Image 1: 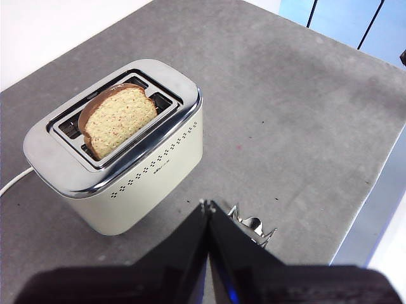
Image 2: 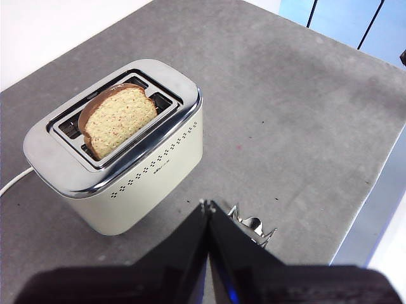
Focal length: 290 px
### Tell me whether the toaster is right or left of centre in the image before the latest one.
Left

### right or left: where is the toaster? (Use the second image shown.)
Left

